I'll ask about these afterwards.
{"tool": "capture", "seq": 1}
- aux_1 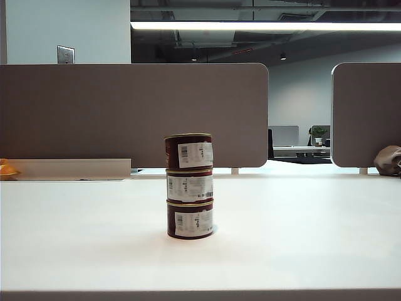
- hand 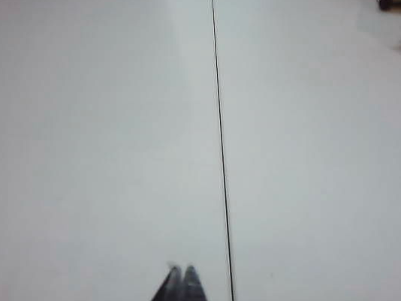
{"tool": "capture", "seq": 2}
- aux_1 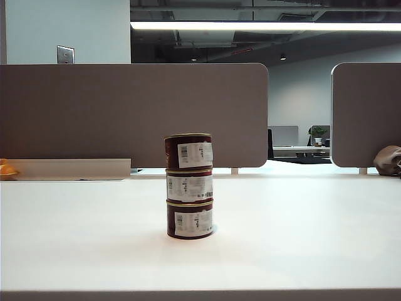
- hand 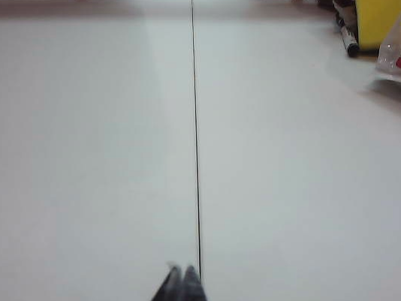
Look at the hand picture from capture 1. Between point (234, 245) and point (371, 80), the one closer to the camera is point (234, 245).
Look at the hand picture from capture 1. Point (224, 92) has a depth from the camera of 0.320 m.
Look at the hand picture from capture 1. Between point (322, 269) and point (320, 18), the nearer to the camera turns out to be point (322, 269).
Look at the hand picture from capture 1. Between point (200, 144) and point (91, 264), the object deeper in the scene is point (200, 144).
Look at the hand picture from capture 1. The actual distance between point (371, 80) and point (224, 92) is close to 0.140 m.
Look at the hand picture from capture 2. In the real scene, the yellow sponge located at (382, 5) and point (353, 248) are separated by 0.368 m, point to point.
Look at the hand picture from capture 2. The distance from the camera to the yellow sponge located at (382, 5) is 0.446 m.
